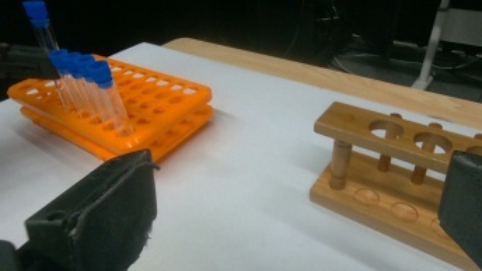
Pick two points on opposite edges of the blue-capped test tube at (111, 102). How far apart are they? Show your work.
True size ≈ 6.9 cm
Opposite edges: (96, 60), (124, 135)
Apparent size = √((124 − 96)² + (135 − 60)²) = 80 px
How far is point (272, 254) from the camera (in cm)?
23.3
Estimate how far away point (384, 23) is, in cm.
158.4
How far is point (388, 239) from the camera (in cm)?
23.6
